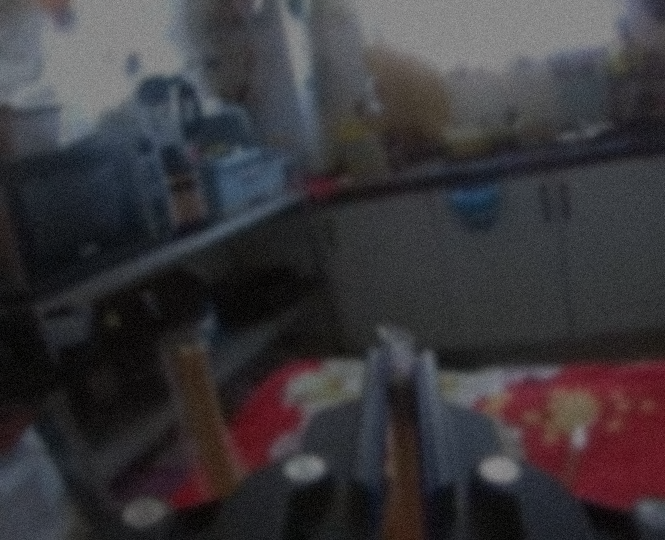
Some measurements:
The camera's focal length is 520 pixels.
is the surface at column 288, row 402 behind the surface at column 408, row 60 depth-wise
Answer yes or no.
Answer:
no
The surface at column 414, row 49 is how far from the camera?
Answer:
It's roughly 2.08 m from the lens.
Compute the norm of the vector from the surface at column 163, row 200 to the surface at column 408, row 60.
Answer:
I get 1.33 m.
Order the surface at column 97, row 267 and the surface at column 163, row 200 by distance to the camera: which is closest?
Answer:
The surface at column 97, row 267 is nearer.
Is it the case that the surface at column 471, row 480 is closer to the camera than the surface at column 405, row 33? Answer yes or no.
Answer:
yes
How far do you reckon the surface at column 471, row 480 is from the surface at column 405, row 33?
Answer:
roughly 2.33 m
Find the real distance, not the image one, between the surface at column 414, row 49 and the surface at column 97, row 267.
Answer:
Looks like 1.65 m.
